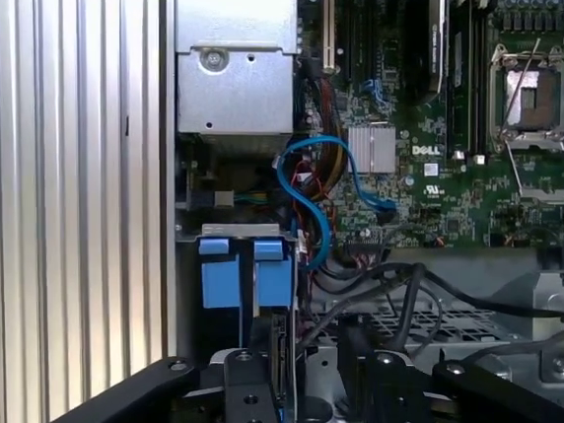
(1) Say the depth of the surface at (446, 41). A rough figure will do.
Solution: Relative to the camera, the surface at (446, 41) sits at a depth of 0.30 meters.
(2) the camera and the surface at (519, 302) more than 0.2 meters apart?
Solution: Yep.
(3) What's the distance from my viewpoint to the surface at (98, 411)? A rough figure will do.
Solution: From where the picture was taken, the surface at (98, 411) is about 0.09 meters away.
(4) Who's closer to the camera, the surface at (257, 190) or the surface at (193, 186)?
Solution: When the surface at (257, 190) and the surface at (193, 186) are compared by distance to the camera, the closer is the surface at (193, 186).
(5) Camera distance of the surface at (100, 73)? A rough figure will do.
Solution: From the lens, the surface at (100, 73) is about 0.36 meters away.
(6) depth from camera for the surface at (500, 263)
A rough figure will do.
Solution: The surface at (500, 263) lies at roughly 0.39 meters from the camera.
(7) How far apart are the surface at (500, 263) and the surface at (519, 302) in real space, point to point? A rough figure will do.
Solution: The surface at (519, 302) lies at a distance from the surface at (500, 263) of about 0.09 meters.
